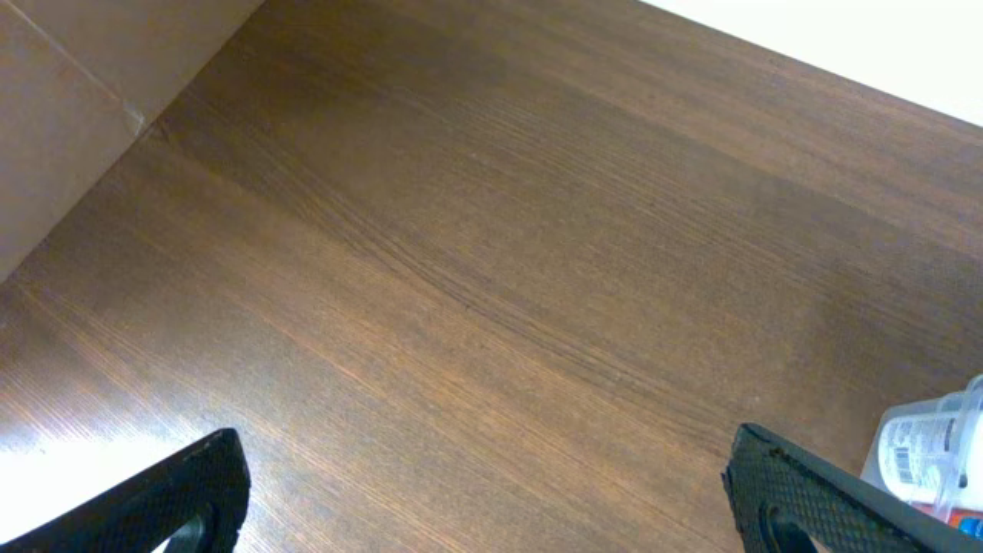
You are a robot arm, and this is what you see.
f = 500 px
For a straight-on approach to the container located at [923, 466], what lateral and vertical repositioning does the gripper need first?
(a) right 30.2 cm / up 19.9 cm
(b) left 30.2 cm / up 19.9 cm
(c) right 30.2 cm / down 19.9 cm
(d) left 30.2 cm / down 19.9 cm
c
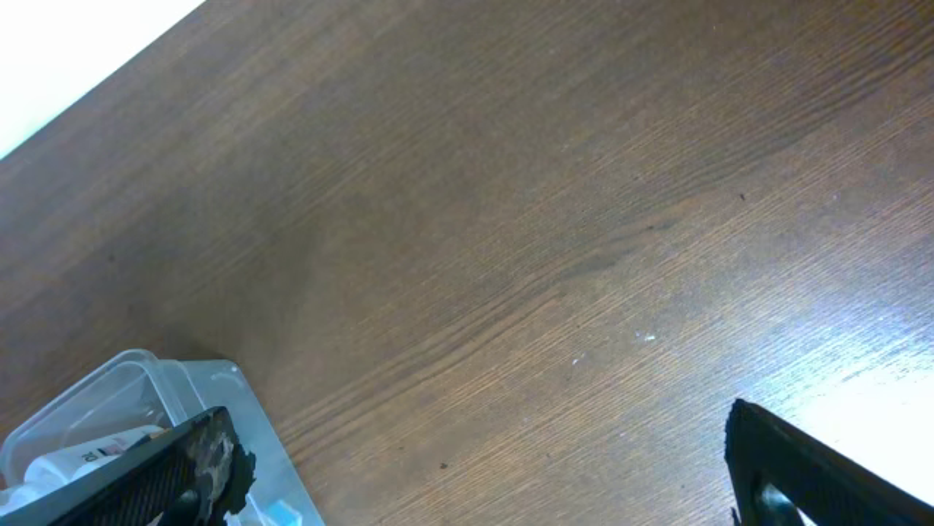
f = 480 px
For a straight-on approach to the white bottle located at [69, 462], what lateral and vertical repositioning does the gripper need first?
(a) left 26.9 cm / up 18.6 cm
(b) left 26.9 cm / down 18.6 cm
(c) right 26.9 cm / up 18.6 cm
(d) right 26.9 cm / down 18.6 cm
b
